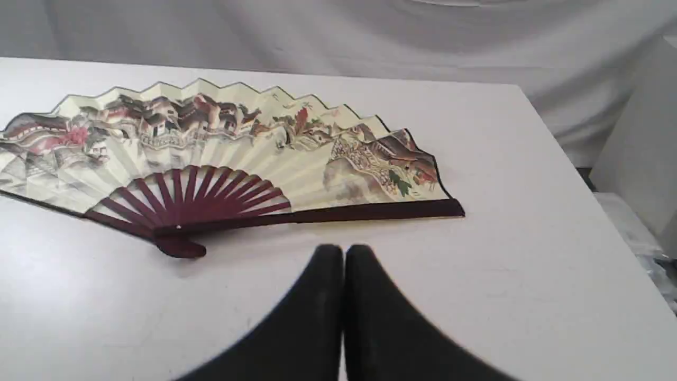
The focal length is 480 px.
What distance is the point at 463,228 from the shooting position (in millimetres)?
531

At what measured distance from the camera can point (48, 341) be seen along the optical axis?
394mm

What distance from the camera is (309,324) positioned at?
3.05 inches

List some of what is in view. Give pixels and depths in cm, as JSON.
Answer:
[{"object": "white box", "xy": [645, 142], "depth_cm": 141.1}]

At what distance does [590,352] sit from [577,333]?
19mm

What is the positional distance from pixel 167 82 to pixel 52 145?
7.41 inches

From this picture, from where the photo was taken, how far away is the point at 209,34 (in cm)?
144.1

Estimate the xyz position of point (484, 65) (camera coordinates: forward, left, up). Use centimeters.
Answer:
(148.2, -42.9, 30.1)

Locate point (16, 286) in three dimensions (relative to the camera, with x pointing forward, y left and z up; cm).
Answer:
(43.0, 29.2, -10.9)

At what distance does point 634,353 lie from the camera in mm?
427

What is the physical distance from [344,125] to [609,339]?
0.385 metres

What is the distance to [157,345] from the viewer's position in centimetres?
39.9

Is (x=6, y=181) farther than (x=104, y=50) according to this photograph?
No

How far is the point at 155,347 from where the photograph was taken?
15.64 inches

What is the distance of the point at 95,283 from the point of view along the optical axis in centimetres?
43.9

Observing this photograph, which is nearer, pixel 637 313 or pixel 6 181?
pixel 637 313

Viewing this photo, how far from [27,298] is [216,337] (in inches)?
6.75
